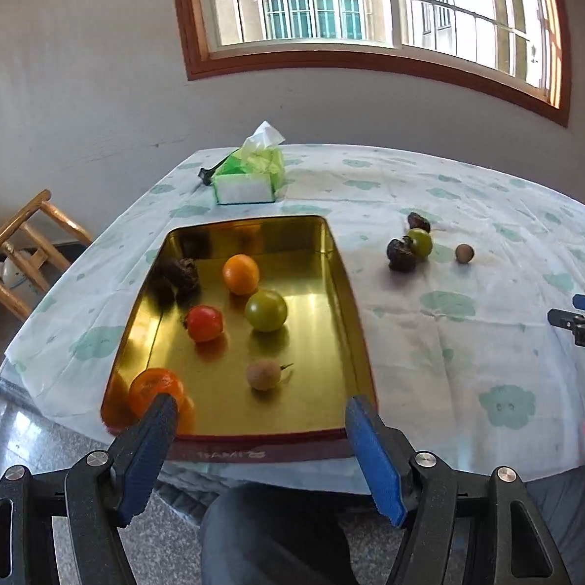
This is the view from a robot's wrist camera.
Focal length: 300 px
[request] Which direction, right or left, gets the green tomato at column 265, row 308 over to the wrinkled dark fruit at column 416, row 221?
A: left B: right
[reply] B
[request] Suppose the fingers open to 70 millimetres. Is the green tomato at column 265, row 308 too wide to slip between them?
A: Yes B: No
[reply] B
